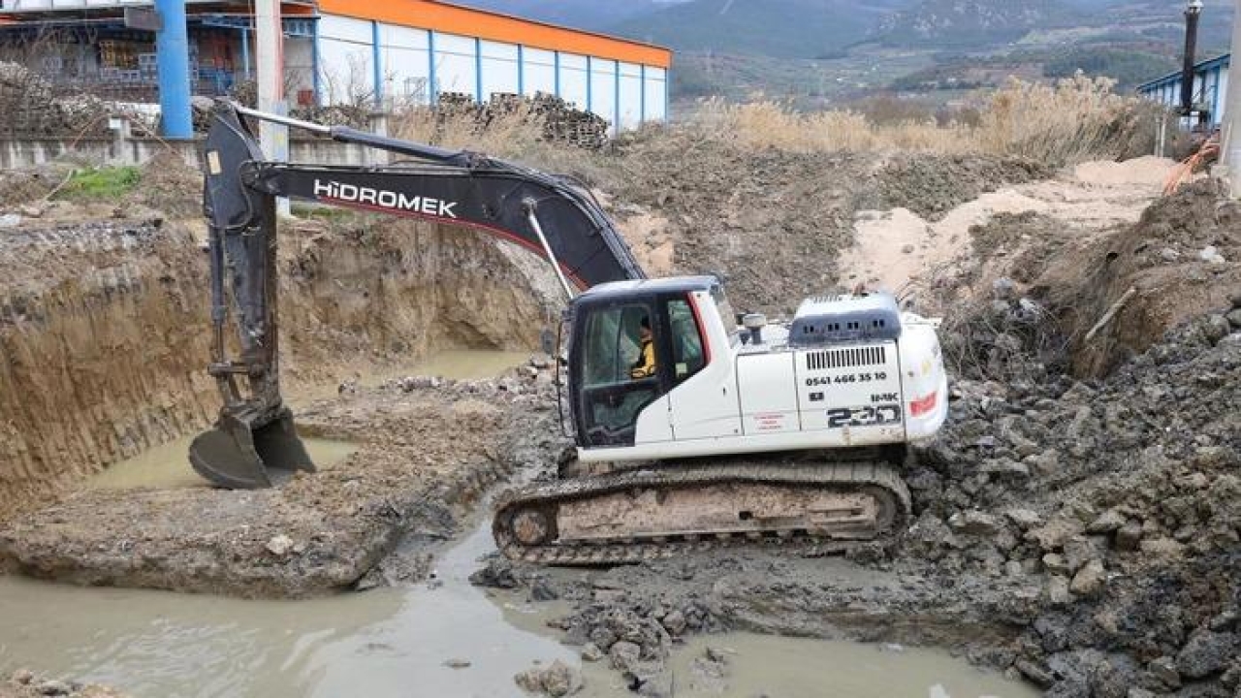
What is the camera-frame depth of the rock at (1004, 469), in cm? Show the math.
Opposite edges: (979, 466), (1029, 470)
Physical span across the view ≈ 34.3 cm
Span in the image = sqrt((1029 - 979)^2 + (470 - 466)^2) = 50 px
Focal length ≈ 1090 px
Distance = focal length * physical span / span in the image = 1090 * 34.3 / 50 = 747.7 cm
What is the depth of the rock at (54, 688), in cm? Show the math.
Opposite edges: (34, 688), (74, 688)
Physical span across the view ≈ 19.3 cm
Span in the image = 74 - 34 = 40 px
Distance = focal length * physical span / span in the image = 1090 * 19.3 / 40 = 525.9 cm
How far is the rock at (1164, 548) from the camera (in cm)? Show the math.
Opposite edges: (1140, 544), (1183, 549)
Physical span across the view ≈ 24.5 cm
Span in the image = sqrt((1183 - 1140)^2 + (549 - 544)^2) = 43 px
Distance = focal length * physical span / span in the image = 1090 * 24.5 / 43 = 621.0 cm
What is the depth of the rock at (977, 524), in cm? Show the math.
Opposite edges: (947, 520), (1001, 525)
Physical span across the view ≈ 34.2 cm
Span in the image = sqrt((1001 - 947)^2 + (525 - 520)^2) = 54 px
Distance = focal length * physical span / span in the image = 1090 * 34.2 / 54 = 690.3 cm
